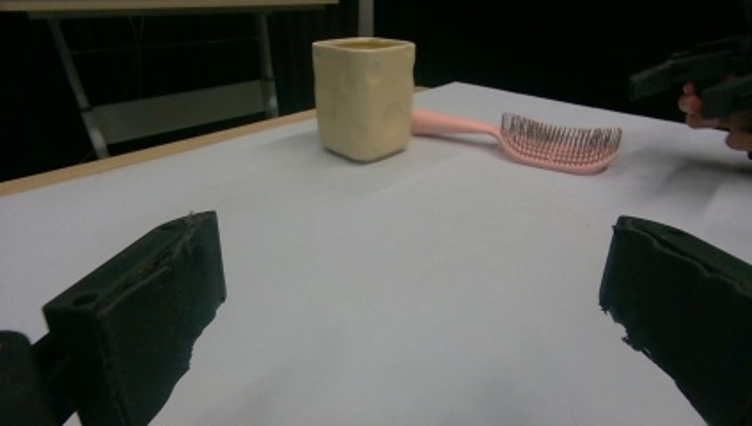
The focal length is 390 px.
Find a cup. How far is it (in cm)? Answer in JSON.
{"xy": [360, 64], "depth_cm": 34.2}
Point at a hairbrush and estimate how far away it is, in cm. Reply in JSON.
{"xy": [570, 149], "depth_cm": 40.1}
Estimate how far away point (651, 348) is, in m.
0.08
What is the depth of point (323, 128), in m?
0.41
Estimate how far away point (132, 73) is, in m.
1.55
